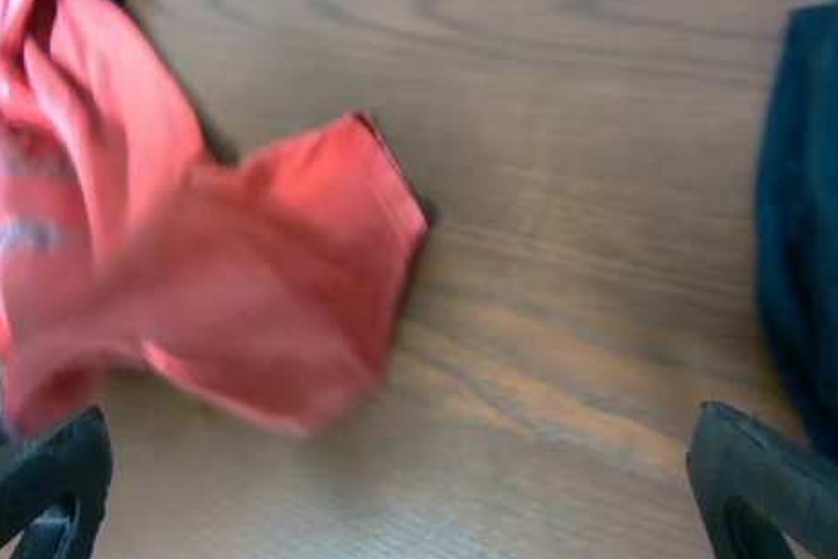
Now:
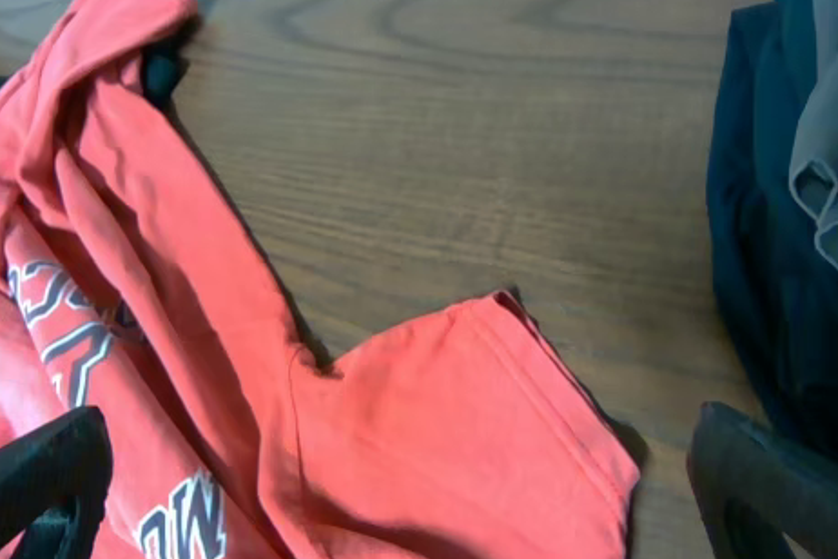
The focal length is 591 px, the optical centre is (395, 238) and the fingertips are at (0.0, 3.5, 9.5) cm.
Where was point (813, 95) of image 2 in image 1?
out of view
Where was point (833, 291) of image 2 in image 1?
out of view
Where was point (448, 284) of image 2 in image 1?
[480, 271]
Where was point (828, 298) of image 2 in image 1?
out of view
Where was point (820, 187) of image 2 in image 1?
out of view
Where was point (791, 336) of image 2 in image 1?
[835, 346]
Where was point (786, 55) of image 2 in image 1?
out of view
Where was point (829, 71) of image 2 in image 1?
out of view
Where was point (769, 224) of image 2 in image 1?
[819, 230]
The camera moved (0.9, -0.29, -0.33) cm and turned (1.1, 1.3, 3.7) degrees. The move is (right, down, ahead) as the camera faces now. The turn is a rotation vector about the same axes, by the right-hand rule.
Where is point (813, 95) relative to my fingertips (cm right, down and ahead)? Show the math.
In image 1: out of view, so can't triangulate
Depth ≈ 18.5 cm
Right of the camera ≈ 13.3 cm
Down from the camera ≈ -4.6 cm
Offset = (right, down, depth) - fingertips = (13.3, -4.6, 18.5) - (0.0, 3.5, 9.5) = (13.3, -8.1, 9.0) cm
Would the fingertips close on that exact spot? no
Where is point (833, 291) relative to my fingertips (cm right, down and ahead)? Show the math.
In image 1: out of view, so can't triangulate
Depth ≈ 19.8 cm
Right of the camera ≈ 14.9 cm
Down from the camera ≈ 1.8 cm
Offset = (right, down, depth) - fingertips = (14.9, 1.8, 19.8) - (0.0, 3.5, 9.5) = (14.9, -1.7, 10.3) cm
Would the fingertips close on that exact spot? no
